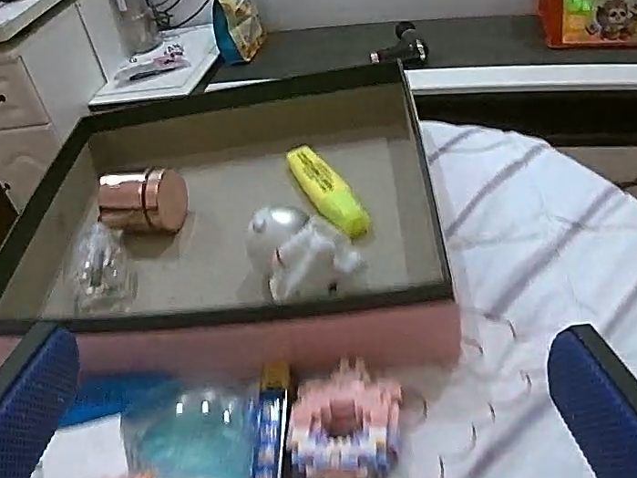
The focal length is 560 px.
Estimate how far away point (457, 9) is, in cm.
134.8
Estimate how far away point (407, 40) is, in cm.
121.8
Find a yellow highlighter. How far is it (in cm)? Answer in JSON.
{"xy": [313, 172], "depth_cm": 39.4}
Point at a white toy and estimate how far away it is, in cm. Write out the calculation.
Pixel: (303, 254)
Edge pixels: (265, 280), (330, 224)
Size in pixels = √((330 − 265)² + (280 − 224)²) = 86 px
Physical size ≈ 4.6 cm
Distance = focal length × physical size ÷ size in pixels = 560 × 4.6 ÷ 86 = 30.0 cm
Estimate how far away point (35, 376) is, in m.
0.087
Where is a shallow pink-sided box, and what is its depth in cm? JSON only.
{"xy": [201, 312], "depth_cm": 25.5}
